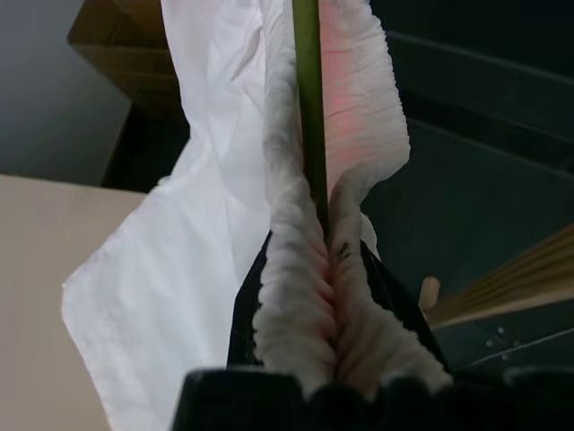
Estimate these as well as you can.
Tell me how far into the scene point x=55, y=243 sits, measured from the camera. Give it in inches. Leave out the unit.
13.1
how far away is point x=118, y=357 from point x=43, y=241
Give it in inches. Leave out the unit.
5.9
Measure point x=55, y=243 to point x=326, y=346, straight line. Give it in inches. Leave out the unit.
13.3
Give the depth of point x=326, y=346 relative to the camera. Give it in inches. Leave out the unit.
3.2
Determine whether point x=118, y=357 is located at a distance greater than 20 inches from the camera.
no
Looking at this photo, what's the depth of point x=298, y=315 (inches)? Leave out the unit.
3.2
